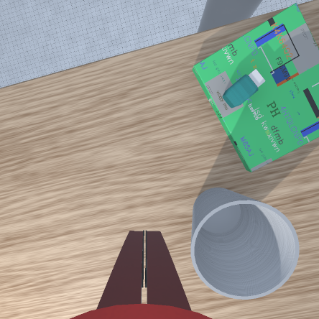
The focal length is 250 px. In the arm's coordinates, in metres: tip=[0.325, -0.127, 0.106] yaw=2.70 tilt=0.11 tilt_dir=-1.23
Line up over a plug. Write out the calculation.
Plug: pixel (243, 89)
Spot straight below the gripper: (157, 175)
Gap right in the picture ≈ 0.086 m
Gap up in the picture ≈ 0.097 m
Picture right, in the arm's axes = (cos(yaw), sin(yaw)) = (cos(2.70), sin(2.70)) = (-0.904, 0.427)
Picture up, in the arm's axes = (-sin(yaw), cos(yaw)) = (-0.427, -0.904)
Move = gap right * picture right + gap up * picture up = 0.086 * (-0.904, 0.427) + 0.097 * (-0.427, -0.904) = (-0.119, -0.051) m
Target = tip + move = (0.325, -0.127) + (-0.119, -0.051) = (0.206, -0.178) m
Length of the move = sqrt((-0.119)^2 + (-0.051)^2) = 0.129 m
Lined up before moving (within 0.02 m)? 0.129 >= 0.02, so no
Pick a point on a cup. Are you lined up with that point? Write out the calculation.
Cup: pixel (241, 244)
Spot straight below the gripper: (157, 175)
Gap right in the picture ≈ 0.096 m
Gap up in the picture ≈ -0.069 m
Picture right, in the arm's axes = (cos(yaw), sin(yaw)) = (cos(2.70), sin(2.70)) = (-0.904, 0.427)
Picture up, in the arm's axes = (-sin(yaw), cos(yaw)) = (-0.427, -0.904)
Move = gap right * picture right + gap up * picture up = 0.096 * (-0.904, 0.427) + (-0.069) * (-0.427, -0.904) = (-0.057, 0.103) m
Target = tip + move = (0.325, -0.127) + (-0.057, 0.103) = (0.268, -0.024) m
Length of the move = sqrt((-0.057)^2 + 0.103^2) = 0.118 m
Lined up (within 0.02 m)? 0.118 >= 0.02, so no
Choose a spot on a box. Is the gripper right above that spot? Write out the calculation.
Box: pixel (285, 95)
Spot straight below the gripper: (157, 175)
Gap right in the picture ≈ 0.137 m
Gap up in the picture ≈ 0.094 m
Picture right, in the arm's axes = (cos(yaw), sin(yaw)) = (cos(2.70), sin(2.70)) = (-0.904, 0.427)
Picture up, in the arm's axes = (-sin(yaw), cos(yaw)) = (-0.427, -0.904)
Move = gap right * picture right + gap up * picture up = 0.137 * (-0.904, 0.427) + 0.094 * (-0.427, -0.904) = (-0.164, -0.026) m
Target = tip + move = (0.325, -0.127) + (-0.164, -0.026) = (0.161, -0.153) m
Length of the move = sqrt((-0.164)^2 + (-0.026)^2) = 0.166 m
Lined up (within 0.02 m)? 0.166 >= 0.02, so no
